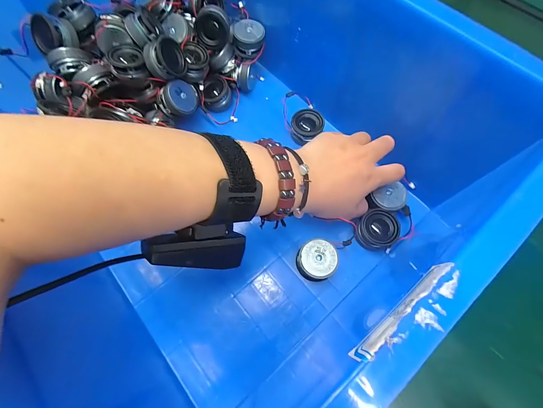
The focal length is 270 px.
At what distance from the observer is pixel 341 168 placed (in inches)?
9.27

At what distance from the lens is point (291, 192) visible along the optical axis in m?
0.194

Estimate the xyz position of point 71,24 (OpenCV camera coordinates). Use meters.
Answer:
(-0.211, -0.189, 0.286)

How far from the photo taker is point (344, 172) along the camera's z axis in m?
0.235

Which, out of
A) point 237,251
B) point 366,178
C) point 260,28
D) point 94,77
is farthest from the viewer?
point 260,28

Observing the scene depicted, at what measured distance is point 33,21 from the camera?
0.916ft

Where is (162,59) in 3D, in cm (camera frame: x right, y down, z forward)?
(-11.2, -14.8, 27.7)

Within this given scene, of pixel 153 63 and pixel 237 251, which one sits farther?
pixel 153 63

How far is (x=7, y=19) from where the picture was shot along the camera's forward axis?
11.14 inches

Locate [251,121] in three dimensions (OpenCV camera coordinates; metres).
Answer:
(-0.027, -0.110, 0.361)

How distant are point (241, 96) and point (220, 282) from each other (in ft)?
0.797

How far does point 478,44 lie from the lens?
0.184 m

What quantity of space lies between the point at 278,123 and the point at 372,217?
0.572ft

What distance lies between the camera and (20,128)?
11.1 cm

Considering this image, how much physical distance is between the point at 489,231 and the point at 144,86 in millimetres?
334

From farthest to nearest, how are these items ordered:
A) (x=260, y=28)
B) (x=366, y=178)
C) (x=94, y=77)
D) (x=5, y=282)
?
(x=260, y=28)
(x=94, y=77)
(x=366, y=178)
(x=5, y=282)

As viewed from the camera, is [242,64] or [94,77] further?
[242,64]

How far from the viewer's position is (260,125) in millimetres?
360

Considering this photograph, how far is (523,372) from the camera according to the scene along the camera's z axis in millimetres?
251

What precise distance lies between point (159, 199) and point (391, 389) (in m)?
0.134

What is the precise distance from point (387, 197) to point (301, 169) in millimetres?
134

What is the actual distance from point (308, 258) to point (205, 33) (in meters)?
0.285

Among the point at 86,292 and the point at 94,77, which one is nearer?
the point at 86,292
